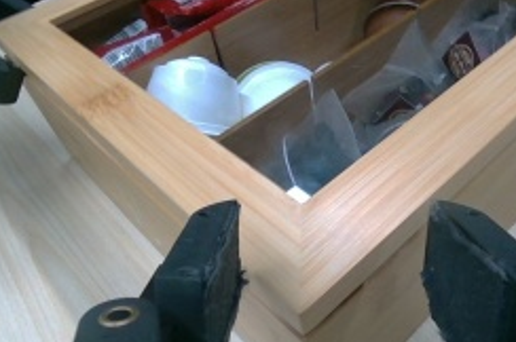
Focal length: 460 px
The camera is 0.18 metres above the table.
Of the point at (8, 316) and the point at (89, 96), the point at (89, 96) is higher.
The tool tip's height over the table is 0.09 metres.
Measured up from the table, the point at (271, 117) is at 0.07 metres.
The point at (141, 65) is 0.07 metres above the table.
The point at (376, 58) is 0.07 metres above the table.
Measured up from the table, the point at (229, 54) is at 0.06 metres.
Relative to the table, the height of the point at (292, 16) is 0.06 metres.
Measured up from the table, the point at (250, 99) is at 0.06 metres.
